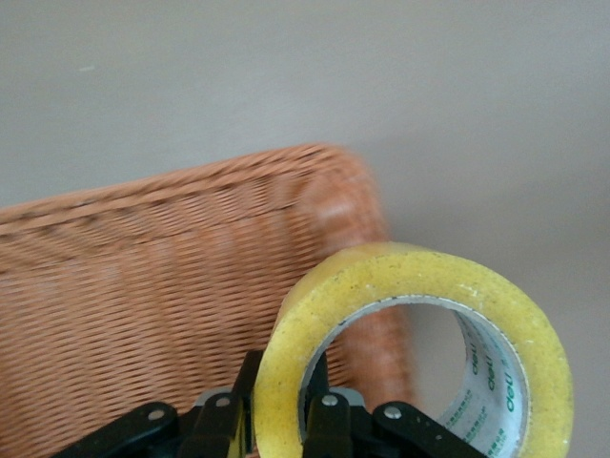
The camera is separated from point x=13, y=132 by 10.2 in.
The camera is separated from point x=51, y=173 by 10.4 in.
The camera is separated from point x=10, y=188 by 10.3 in.
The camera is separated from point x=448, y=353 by 12.0 in.
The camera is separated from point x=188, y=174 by 8.5 in.
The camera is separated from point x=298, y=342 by 4.9 in.
